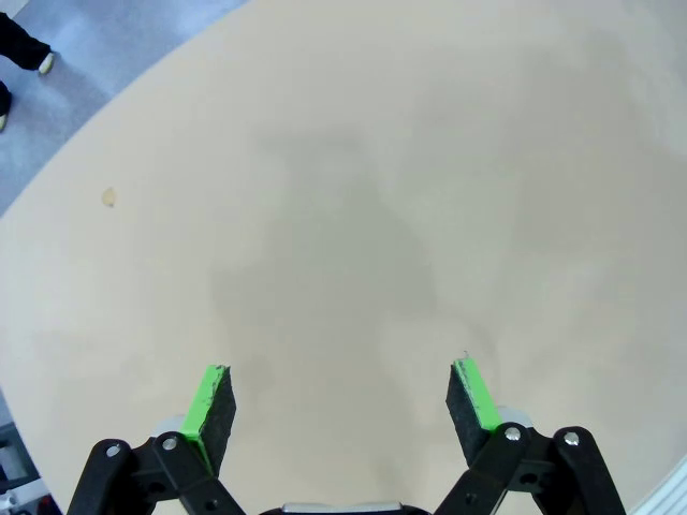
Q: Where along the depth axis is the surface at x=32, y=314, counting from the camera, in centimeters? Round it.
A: Looks like 30 cm.
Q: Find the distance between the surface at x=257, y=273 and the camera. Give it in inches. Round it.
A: It's 11 in away.
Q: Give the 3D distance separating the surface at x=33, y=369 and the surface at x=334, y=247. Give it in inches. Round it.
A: Around 13 in.
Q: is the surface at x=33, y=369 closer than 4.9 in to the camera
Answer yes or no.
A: No.
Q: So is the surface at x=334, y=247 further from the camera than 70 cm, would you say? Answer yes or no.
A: No.
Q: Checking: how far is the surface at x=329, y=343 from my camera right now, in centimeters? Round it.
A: That's 27 cm.
